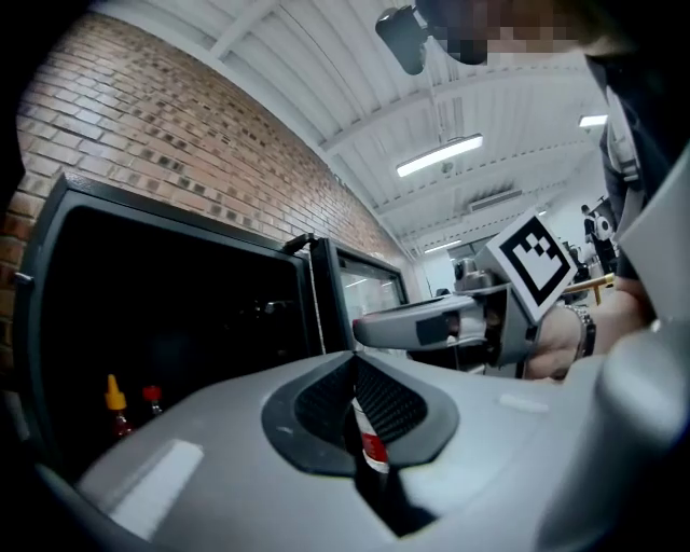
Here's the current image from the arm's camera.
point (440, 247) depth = 13 feet
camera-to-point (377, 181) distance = 8 feet
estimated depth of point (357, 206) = 6 feet
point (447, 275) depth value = 13 feet
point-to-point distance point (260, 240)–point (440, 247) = 15 feet
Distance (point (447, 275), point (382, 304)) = 14 feet
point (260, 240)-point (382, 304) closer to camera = point (260, 240)
